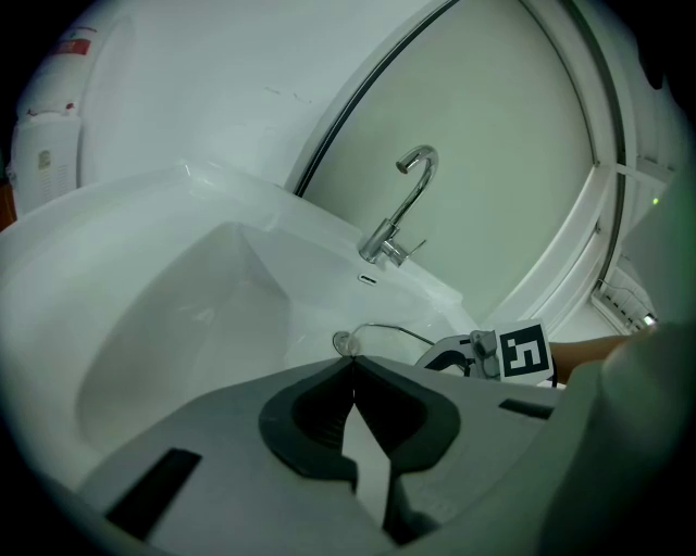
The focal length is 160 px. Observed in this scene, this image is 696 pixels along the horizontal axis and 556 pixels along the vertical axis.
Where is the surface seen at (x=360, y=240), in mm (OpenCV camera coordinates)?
(28, -94, 416)

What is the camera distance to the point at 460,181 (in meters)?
0.514

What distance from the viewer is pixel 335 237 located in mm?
390

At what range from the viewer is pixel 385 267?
1.419 feet

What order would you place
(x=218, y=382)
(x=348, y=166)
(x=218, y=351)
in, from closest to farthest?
1. (x=218, y=382)
2. (x=218, y=351)
3. (x=348, y=166)

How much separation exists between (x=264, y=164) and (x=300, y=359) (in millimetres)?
410

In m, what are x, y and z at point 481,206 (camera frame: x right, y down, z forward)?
(0.583, -0.312, 0.582)

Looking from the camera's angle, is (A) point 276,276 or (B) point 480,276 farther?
(B) point 480,276

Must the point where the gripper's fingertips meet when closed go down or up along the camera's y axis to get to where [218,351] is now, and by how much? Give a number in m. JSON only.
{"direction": "down", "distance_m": 0.049}

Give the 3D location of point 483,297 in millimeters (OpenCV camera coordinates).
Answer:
(908, 136, 934)

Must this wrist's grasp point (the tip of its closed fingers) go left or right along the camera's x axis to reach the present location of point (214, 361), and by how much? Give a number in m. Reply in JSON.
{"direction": "left", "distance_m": 0.185}

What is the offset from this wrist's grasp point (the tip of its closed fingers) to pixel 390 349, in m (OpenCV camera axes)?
(0.098, 0.133, 0.286)

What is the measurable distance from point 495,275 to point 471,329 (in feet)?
2.059

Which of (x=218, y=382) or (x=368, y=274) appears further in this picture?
(x=368, y=274)

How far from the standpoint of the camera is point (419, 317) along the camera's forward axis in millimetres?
479

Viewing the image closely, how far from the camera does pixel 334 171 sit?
0.452 meters

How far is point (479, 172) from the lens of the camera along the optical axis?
494 millimetres

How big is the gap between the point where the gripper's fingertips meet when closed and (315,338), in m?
0.228

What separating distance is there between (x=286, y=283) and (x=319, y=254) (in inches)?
3.59

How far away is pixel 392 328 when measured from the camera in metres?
0.451

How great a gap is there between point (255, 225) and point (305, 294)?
172 mm

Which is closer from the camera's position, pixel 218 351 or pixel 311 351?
pixel 218 351

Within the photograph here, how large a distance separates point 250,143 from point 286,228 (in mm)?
224

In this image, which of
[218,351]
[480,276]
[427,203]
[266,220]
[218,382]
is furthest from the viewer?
[480,276]

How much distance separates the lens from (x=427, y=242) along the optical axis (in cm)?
63.9

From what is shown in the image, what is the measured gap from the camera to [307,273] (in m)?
0.330
